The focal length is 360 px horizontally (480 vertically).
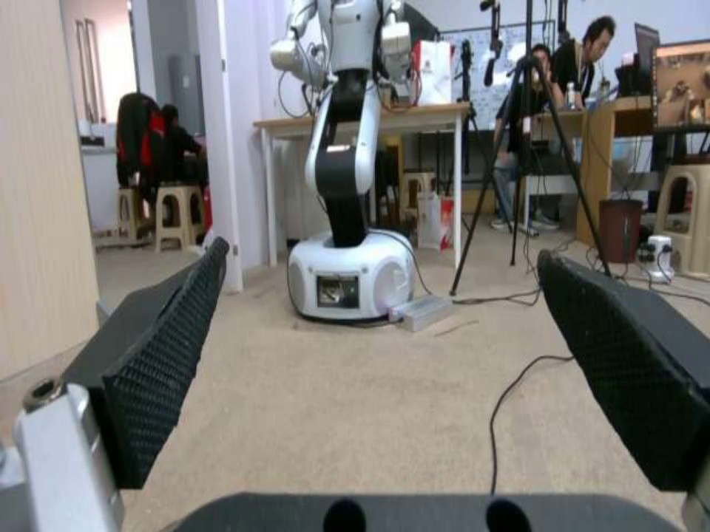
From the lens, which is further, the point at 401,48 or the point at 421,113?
the point at 421,113

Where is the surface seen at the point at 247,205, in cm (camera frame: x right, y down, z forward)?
(-59.3, -25.1, 197.2)

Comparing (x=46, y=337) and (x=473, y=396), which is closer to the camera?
(x=473, y=396)

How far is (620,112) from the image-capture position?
1864 mm

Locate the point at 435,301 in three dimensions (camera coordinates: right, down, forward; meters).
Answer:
(0.295, 0.100, 1.352)

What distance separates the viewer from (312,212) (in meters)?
2.413

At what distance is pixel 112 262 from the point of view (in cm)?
239.4

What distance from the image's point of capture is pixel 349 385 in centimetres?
97.7

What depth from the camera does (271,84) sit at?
2.182m

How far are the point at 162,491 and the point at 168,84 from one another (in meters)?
3.694

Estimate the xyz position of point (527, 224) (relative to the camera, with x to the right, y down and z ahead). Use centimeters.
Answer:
(116.9, -21.6, 246.1)

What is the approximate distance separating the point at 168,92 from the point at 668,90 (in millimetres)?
3901

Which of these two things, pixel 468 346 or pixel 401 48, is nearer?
pixel 468 346

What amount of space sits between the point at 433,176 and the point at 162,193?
1.958m

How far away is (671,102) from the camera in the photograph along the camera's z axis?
5.118 ft

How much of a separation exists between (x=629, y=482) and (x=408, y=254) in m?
0.842

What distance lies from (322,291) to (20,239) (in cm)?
96.6

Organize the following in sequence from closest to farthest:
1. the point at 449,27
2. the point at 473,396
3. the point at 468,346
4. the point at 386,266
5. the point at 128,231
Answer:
the point at 473,396 < the point at 468,346 < the point at 386,266 < the point at 128,231 < the point at 449,27

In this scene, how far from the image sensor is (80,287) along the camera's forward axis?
4.252ft

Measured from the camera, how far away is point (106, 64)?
4011 mm

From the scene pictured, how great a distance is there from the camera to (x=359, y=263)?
1.263 m

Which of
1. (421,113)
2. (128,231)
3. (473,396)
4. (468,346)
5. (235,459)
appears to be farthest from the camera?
(128,231)

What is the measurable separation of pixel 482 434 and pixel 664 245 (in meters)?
1.347
